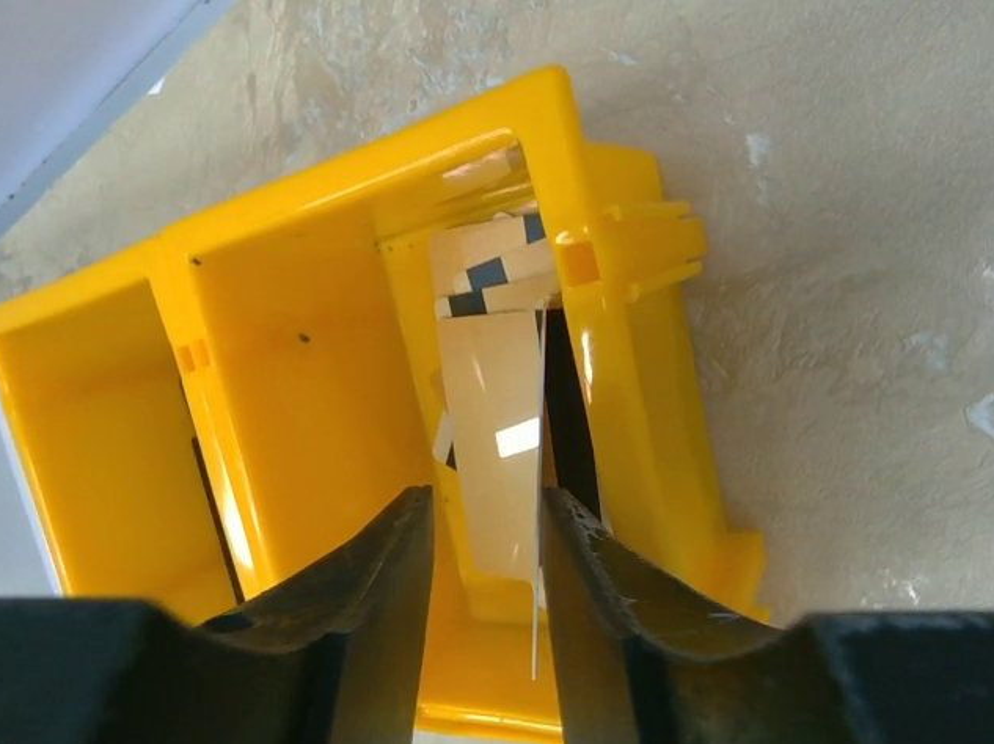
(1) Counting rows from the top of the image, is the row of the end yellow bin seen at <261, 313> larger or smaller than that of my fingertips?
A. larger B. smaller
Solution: B.
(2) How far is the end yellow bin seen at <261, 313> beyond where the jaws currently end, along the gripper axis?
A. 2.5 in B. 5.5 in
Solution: A.
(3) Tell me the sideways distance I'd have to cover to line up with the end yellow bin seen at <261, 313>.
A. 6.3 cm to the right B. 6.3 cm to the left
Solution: B.
